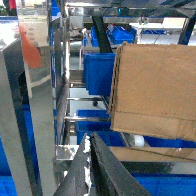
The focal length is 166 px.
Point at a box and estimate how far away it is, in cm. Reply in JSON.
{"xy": [161, 90], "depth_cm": 34.1}
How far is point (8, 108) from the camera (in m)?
0.27
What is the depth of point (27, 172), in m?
0.35
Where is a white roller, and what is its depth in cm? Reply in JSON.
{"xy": [137, 141], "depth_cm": 37.4}
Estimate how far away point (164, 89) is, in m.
0.34
